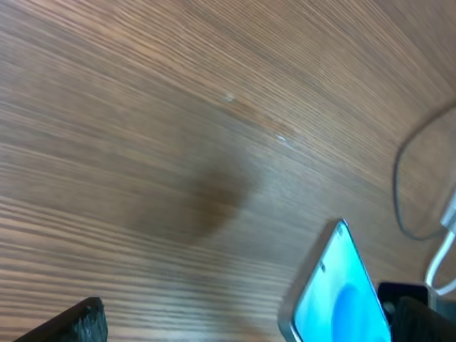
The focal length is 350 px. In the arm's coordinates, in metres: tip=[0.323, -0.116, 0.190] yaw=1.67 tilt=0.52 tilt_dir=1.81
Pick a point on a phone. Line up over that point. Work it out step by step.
Phone: at (333, 325)
Spot straight below the gripper: (116, 147)
Gap right in the picture ≈ 0.060 m
Gap up in the picture ≈ -0.052 m
Picture right, in the arm's axes = (cos(yaw), sin(yaw)) = (cos(1.67), sin(1.67)) = (-0.099, 0.995)
Picture up, in the arm's axes = (-sin(yaw), cos(yaw)) = (-0.995, -0.099)
Move = gap right · picture right + gap up · picture up = 0.060 · (-0.099, 0.995) + (-0.052) · (-0.995, -0.099) = (0.046, 0.065) m
Goal = tip + move = (0.323, -0.116) + (0.046, 0.065) = (0.369, -0.051) m
Distance to move = √(0.046² + 0.065²) = 0.080 m
Already lined up (within 0.02 m)? 0.080 ≥ 0.02, so no
